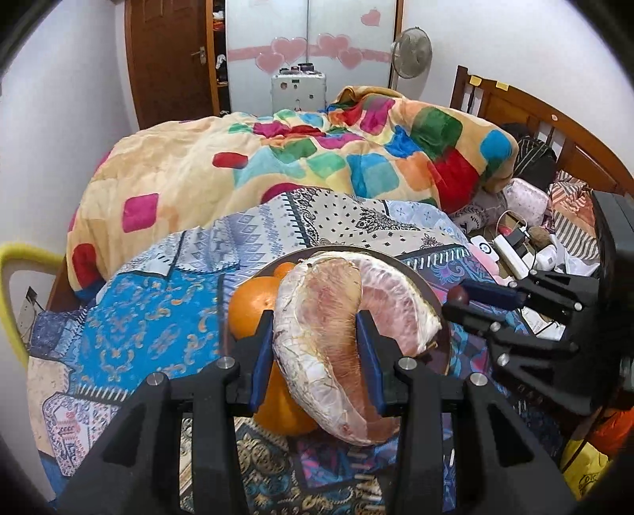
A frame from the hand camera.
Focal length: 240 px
Could you work out the distance between the surface at (144,85) and the peeled pomelo segment at (325,357) in cm? Answer in JSON. Answer: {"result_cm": 276.9}
Give the pixel coordinates of a brown plate. Answer in JSON. Answer: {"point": [444, 341]}
